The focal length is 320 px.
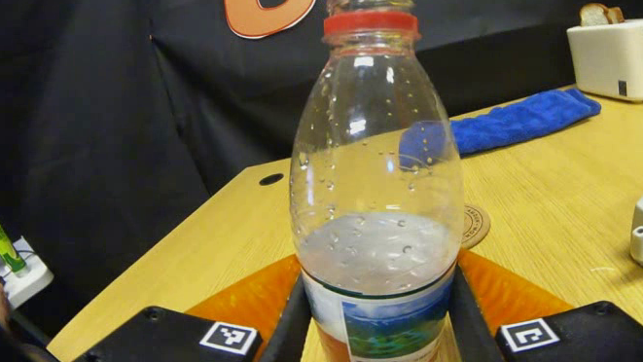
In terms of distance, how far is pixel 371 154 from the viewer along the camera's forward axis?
0.290 ft

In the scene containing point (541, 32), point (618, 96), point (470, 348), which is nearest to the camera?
point (470, 348)

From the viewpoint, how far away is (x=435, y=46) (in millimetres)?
503

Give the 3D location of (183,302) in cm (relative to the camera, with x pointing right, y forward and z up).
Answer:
(-14.0, 26.2, -14.0)

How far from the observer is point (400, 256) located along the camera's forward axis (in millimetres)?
94

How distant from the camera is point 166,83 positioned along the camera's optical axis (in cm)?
72.1

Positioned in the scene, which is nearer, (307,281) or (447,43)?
(307,281)

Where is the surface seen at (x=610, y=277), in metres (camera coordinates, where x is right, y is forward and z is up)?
(0.166, 0.118, -0.082)

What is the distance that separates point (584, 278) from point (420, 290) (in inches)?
5.15

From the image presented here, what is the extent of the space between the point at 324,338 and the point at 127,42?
2.840 feet

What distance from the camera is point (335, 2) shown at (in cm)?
8.7

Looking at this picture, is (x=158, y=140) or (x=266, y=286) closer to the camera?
(x=266, y=286)

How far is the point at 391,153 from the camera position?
8.8 centimetres

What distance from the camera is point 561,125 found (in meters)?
0.330

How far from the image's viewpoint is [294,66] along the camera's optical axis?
615 millimetres

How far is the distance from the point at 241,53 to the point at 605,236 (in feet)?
2.422

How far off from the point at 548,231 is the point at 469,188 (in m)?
0.121
